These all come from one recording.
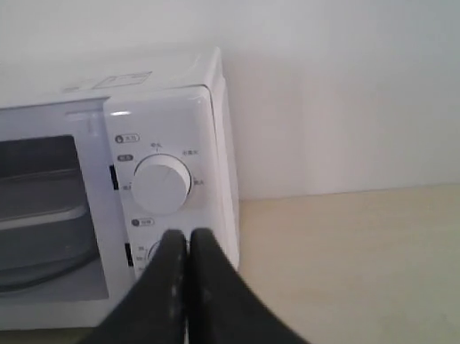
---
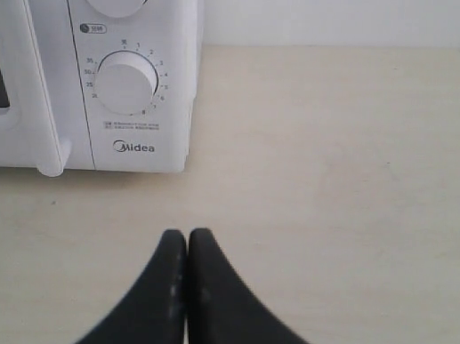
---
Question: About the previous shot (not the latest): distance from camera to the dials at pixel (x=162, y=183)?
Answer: 335 mm

